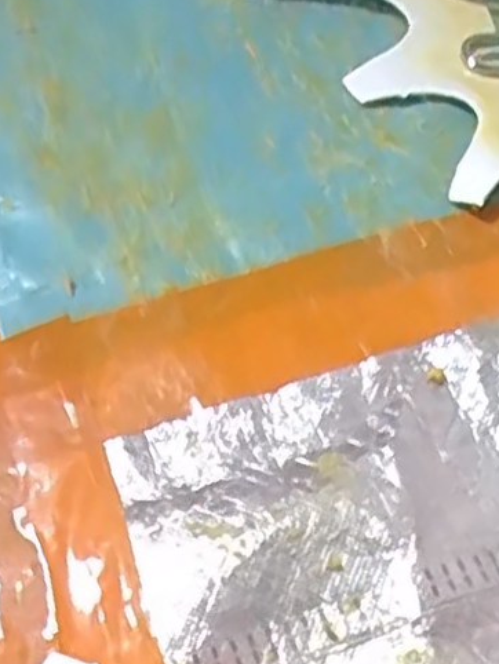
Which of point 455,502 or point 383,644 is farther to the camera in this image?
point 455,502

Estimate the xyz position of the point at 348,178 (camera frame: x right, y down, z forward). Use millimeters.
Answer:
(31, -47, 294)

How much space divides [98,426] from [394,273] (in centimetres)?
9.5

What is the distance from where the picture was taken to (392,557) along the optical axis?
0.717 ft

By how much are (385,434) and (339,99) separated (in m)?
0.130

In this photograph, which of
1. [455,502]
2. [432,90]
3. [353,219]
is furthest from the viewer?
[432,90]

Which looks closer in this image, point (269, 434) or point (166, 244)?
point (269, 434)

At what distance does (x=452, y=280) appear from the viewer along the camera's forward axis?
0.891 feet

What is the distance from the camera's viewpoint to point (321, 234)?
28.0 cm

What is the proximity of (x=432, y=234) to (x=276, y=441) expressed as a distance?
3.29 inches

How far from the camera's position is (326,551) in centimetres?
22.0

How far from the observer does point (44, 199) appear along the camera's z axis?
293 mm

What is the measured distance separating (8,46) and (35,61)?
1.1 centimetres

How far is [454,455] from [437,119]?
124 mm

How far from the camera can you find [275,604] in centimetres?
21.3

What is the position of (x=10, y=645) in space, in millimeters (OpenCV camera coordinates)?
(-55, 72, 212)

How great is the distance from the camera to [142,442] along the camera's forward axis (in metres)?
0.244

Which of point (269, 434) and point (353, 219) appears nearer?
point (269, 434)

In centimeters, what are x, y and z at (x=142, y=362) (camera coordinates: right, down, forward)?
(-2.9, 0.9, 25.6)

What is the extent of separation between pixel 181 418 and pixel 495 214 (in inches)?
4.59

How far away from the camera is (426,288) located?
0.269 metres

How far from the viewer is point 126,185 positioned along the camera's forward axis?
0.964 ft

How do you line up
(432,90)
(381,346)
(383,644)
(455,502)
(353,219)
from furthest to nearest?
(432,90), (353,219), (381,346), (455,502), (383,644)
